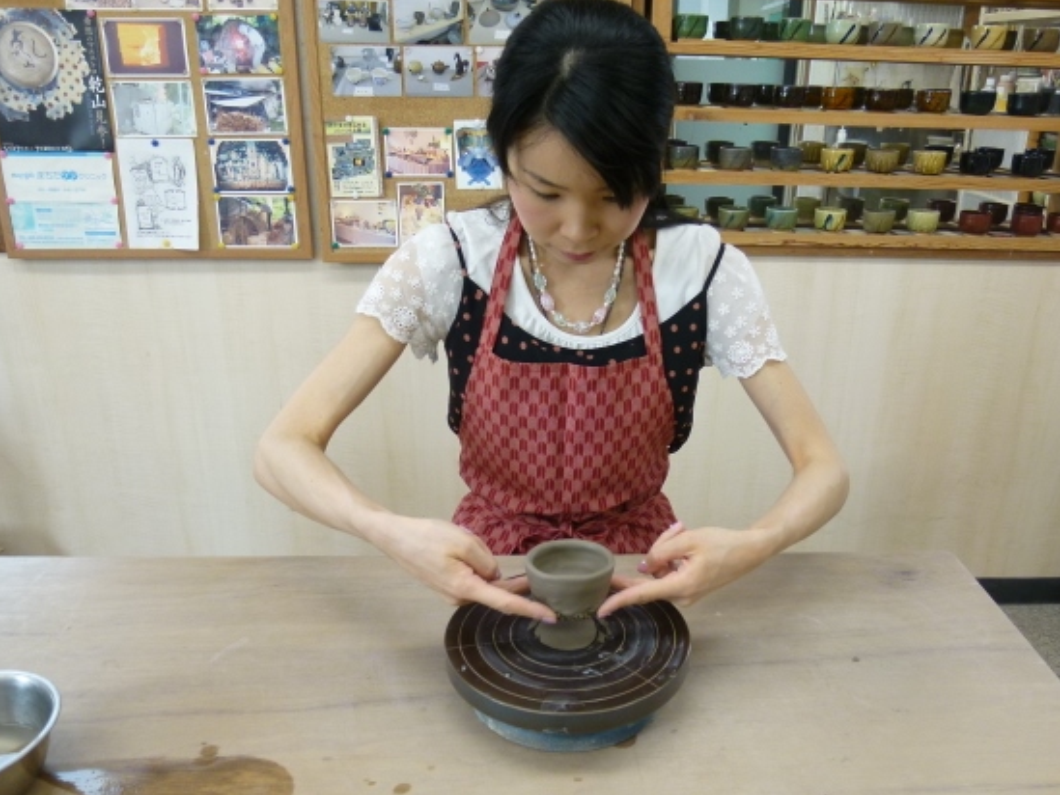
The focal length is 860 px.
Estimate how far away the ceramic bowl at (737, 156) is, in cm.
187.3
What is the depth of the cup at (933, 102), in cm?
182.0
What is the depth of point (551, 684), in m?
0.76
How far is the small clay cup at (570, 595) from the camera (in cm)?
70.2
